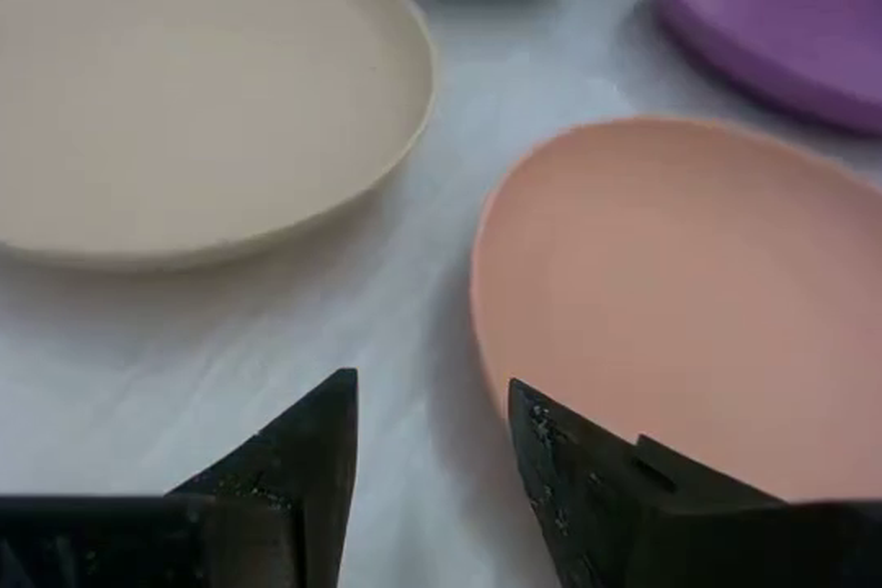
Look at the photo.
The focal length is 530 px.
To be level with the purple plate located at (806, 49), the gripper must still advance 23.7 cm.
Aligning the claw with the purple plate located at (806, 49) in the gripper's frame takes 23.8 cm to the right and 8.3 cm up.
